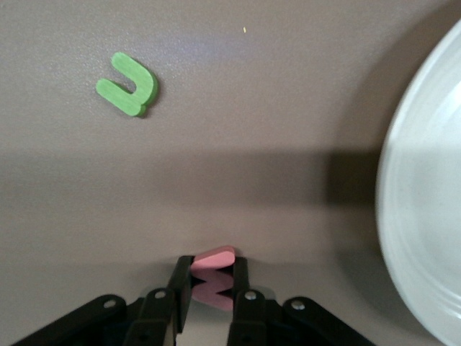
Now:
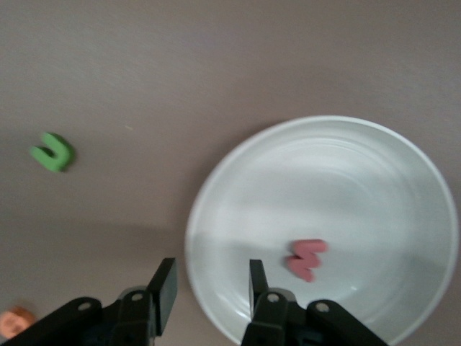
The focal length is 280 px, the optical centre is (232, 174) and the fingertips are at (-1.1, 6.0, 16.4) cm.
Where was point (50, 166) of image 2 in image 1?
[126, 108]
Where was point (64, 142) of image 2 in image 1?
[145, 66]
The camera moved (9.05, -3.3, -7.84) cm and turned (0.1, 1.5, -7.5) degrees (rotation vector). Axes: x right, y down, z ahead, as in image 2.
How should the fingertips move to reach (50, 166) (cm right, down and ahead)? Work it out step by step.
In image 1: (126, 108)
Lens distortion: small
With the camera's turn undone = (126, 108) rotated by (-0.1, -1.5, 7.5) degrees = (127, 94)
Parallax in x = 127 - 50 = 77 px
Pixels from centre = 127 - 232 = -105 px
Depth = (focal length * move right - pixels from centre * move ahead) / parallax = (280 * 9.05 - (-105) * (-7.84)) / 77 = (2534 - 823.2) / 77 = 1710.8 / 77 = 22.2 cm
Right of the camera ≈ -14.6 cm
Down from the camera ≈ -0.6 cm
Offset = (right, down, depth) - fingertips = (-14.6, -0.6, 22.2) - (-1.1, 6.0, 16.4) = (-13.5, -6.6, 5.8) cm
If I closed now, would that point be between the fingertips? no
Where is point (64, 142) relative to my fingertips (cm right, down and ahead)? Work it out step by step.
In image 1: (145, 66)
Lens distortion: small
With the camera's turn undone = (145, 66) rotated by (-0.1, -1.5, 7.5) degrees = (152, 55)
Parallax in x = 152 - 64 = 88 px
Pixels from centre = 152 - 232 = -80 px
Depth = (focal length * move right - pixels from centre * move ahead) / parallax = (280 * 9.05 - (-80) * (-7.84)) / 88 = (2534 - 627.2) / 88 = 1906.8 / 88 = 21.7 cm
Right of the camera = (x - centre x) * depth / focal length = (64 - 232) * 21.7 / 280 = -13.0 cm
Down from the camera = (y - centre y) * depth / focal length = (142 - 174) * 21.7 / 280 = -2.5 cm
Offset = (right, down, depth) - fingertips = (-13.0, -2.5, 21.7) - (-1.1, 6.0, 16.4) = (-11.9, -8.5, 5.3) cm
If I closed now, would that point be between the fingertips? no
